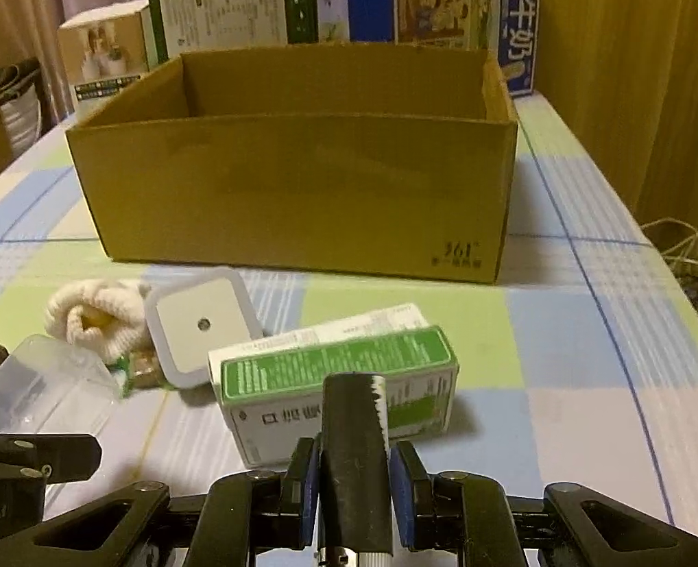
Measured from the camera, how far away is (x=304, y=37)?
0.54m

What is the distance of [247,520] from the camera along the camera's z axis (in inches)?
3.02

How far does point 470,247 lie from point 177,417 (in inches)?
9.01

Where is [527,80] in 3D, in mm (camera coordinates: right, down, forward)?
(271, -316, 710)

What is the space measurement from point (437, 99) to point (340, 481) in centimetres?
44.8

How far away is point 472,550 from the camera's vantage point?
0.07m

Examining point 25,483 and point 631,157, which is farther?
point 631,157

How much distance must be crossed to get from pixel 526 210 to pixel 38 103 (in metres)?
1.59

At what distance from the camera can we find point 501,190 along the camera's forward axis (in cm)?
32.6

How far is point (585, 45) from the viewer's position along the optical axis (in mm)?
716

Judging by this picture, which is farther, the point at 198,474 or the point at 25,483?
the point at 198,474

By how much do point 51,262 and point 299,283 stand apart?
0.25 m

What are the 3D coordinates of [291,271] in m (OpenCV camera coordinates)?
(-0.045, -0.010, 0.401)

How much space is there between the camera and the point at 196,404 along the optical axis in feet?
0.97

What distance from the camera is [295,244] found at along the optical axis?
0.38 meters

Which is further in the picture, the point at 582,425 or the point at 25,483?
the point at 582,425

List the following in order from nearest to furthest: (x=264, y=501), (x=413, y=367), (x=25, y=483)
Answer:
1. (x=264, y=501)
2. (x=25, y=483)
3. (x=413, y=367)

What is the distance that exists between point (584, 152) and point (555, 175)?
0.09 metres

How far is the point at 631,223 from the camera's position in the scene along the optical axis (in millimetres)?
446

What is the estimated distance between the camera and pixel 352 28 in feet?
1.97

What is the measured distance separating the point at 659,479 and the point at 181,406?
0.29 meters

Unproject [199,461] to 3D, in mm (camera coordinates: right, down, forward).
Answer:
(-84, 98, 264)

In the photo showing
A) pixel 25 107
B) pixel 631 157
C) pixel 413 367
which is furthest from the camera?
pixel 25 107
